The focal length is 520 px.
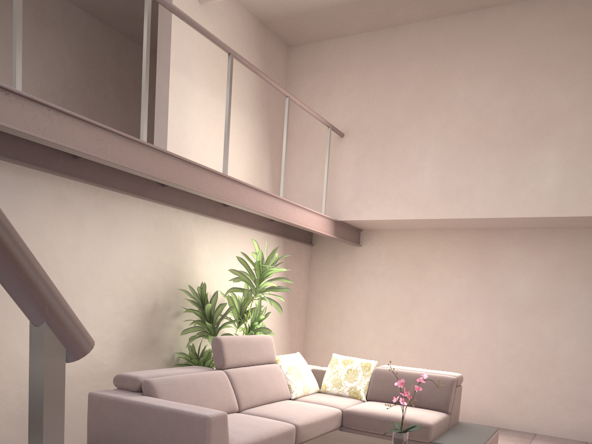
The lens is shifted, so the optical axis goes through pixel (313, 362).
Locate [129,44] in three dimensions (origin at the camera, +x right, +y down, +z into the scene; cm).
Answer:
(-221, -380, 628)

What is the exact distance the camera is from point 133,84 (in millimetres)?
6403

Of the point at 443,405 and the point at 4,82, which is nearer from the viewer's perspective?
the point at 443,405

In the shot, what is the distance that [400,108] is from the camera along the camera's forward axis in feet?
18.4

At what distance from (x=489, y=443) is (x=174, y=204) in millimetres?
3471

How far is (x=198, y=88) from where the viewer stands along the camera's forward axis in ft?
16.3

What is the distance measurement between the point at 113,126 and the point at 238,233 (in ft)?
7.20

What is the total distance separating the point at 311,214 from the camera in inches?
218

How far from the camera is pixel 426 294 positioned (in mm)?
6304

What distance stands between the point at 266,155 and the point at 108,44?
2.21 metres

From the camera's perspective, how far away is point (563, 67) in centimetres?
487

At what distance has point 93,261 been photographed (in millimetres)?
4056

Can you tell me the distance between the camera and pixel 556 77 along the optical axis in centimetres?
490

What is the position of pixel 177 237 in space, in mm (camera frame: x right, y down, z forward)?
(-1252, -1143, 4824)

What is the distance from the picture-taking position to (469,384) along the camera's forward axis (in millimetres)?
6127

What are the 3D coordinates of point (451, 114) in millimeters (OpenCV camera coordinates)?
(1417, -2538, 5378)

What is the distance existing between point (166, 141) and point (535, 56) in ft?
11.7

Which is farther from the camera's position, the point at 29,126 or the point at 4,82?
the point at 4,82

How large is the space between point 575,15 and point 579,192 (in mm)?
1601

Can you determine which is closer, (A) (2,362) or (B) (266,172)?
(A) (2,362)

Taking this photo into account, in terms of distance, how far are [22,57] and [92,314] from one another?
309 cm

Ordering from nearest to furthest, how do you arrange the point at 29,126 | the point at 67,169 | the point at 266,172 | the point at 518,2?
the point at 29,126 → the point at 67,169 → the point at 518,2 → the point at 266,172

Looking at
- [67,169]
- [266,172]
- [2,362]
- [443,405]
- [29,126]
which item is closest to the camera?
[29,126]
